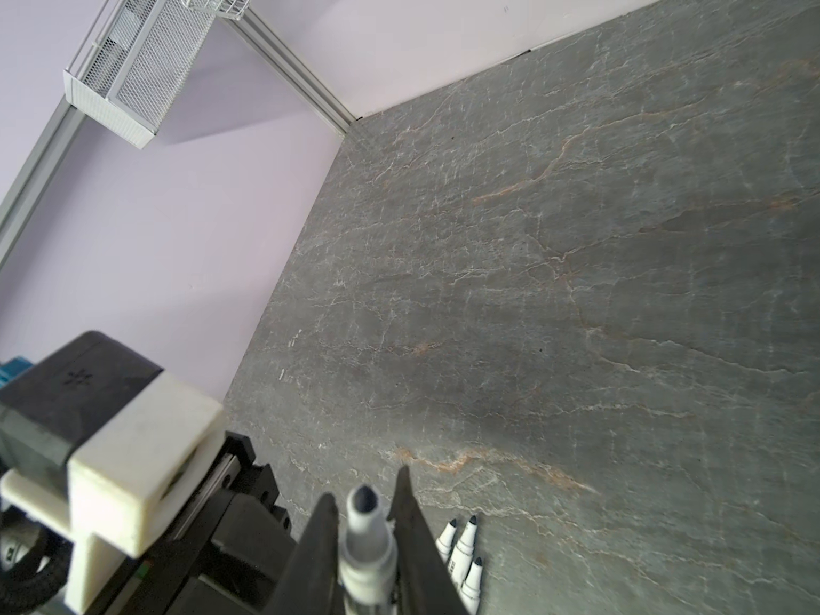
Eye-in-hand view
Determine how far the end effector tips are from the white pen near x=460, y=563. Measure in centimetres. 21.8
